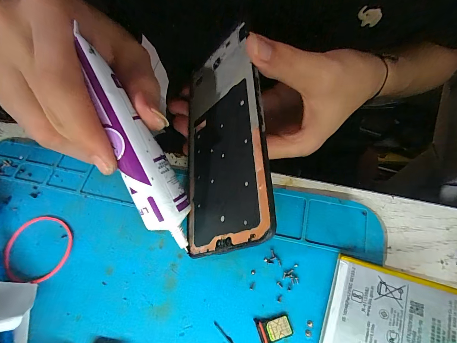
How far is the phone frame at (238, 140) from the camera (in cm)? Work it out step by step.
Opposite edges: (238, 25), (262, 242)
Actual span ~ 14.0 cm
Apparent span = sqrt((262 - 238)**2 + (242 - 25)**2) = 218 px
Focal length ~ 260 px
Distance from the camera = focal length * actual span / apparent span = 260 * 14.0 / 218 = 16.7 cm
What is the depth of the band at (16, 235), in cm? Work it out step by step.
Opposite edges: (3, 250), (71, 250)
Actual span ~ 4.4 cm
Apparent span = 71 - 3 = 68 px
Distance from the camera = focal length * actual span / apparent span = 260 * 4.4 / 68 = 16.8 cm
